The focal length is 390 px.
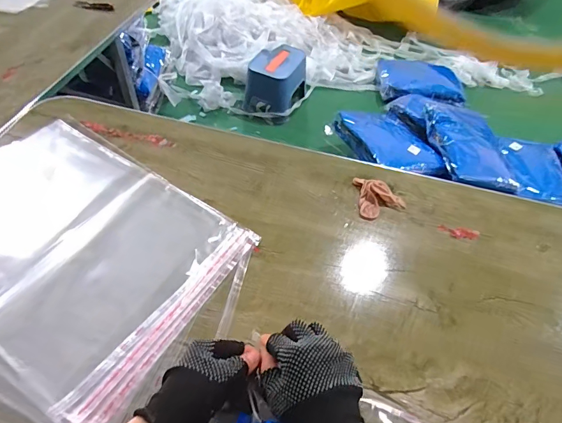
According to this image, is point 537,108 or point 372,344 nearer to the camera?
point 372,344

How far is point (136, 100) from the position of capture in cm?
126.5

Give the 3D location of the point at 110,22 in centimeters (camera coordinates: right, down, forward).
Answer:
(-42.1, -46.6, 94.9)

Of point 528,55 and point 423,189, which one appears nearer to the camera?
point 423,189

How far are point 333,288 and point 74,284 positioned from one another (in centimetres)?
33.4

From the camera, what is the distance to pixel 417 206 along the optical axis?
0.620 m

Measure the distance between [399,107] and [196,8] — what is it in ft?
3.149

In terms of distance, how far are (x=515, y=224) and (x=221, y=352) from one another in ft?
1.664

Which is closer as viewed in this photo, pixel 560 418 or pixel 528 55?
pixel 560 418

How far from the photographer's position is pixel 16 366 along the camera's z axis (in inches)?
17.11

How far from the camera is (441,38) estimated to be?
1.995 meters

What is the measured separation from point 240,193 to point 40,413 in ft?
1.222

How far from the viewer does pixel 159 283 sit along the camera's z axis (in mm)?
503

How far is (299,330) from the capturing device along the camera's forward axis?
389mm

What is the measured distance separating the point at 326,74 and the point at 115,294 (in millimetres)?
1366

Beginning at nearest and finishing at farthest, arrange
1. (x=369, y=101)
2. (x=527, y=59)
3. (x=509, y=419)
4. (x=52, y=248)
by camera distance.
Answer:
(x=509, y=419)
(x=52, y=248)
(x=369, y=101)
(x=527, y=59)

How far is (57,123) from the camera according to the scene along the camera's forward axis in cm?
68.1

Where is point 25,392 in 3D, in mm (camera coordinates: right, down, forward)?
(-280, 197, 422)

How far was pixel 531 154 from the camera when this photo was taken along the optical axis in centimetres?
132.4

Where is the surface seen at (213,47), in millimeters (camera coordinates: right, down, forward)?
(-279, -675, 1590)

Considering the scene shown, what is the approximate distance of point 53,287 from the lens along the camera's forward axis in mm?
488

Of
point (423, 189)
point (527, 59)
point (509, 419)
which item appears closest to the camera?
point (509, 419)

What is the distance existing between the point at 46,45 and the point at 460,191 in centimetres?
95.3
